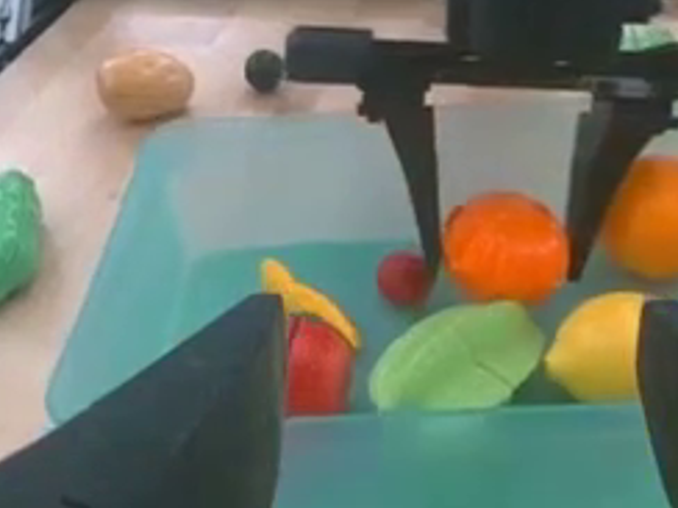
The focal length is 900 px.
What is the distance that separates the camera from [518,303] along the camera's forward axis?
344mm

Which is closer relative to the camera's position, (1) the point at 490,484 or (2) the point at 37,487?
(2) the point at 37,487

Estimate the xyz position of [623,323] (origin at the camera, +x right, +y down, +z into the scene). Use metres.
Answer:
(0.103, 0.025, 0.321)

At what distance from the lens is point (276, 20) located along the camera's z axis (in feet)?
2.162

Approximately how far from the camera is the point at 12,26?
0.663m

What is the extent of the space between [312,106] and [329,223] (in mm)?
142

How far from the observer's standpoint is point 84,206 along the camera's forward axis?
1.579ft

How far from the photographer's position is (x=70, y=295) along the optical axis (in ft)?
1.385

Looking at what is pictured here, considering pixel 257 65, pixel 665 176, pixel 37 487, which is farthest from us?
pixel 257 65

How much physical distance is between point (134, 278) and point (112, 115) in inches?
9.72

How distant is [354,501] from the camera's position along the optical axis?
0.280 meters

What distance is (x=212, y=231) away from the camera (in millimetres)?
429

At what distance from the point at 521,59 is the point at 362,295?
0.474ft

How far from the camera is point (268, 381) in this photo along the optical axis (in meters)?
0.093

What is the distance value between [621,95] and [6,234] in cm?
28.0

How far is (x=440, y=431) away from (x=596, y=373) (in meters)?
0.086

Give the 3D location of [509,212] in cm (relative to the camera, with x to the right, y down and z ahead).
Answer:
(7.0, -1.7, 36.5)

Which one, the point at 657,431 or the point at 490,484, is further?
the point at 490,484

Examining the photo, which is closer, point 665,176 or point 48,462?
point 48,462

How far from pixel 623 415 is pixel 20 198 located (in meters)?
0.314

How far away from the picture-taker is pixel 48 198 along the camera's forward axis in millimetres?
492

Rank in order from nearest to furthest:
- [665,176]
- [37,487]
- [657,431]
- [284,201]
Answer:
1. [37,487]
2. [657,431]
3. [665,176]
4. [284,201]

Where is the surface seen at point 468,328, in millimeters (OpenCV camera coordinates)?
(47, 27, 327)
